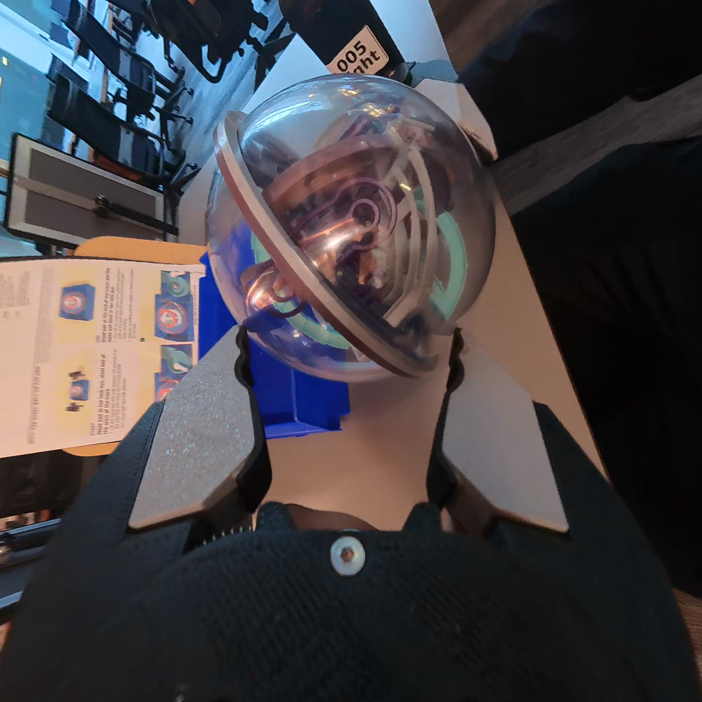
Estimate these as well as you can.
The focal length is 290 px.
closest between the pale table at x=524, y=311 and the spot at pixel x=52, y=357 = pale table at x=524, y=311
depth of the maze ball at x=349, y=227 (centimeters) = 10.1
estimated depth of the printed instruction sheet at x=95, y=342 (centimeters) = 43.3
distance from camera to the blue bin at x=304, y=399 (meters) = 0.306
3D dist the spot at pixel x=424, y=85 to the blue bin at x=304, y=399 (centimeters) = 26.6
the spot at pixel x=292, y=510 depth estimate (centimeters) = 32.3
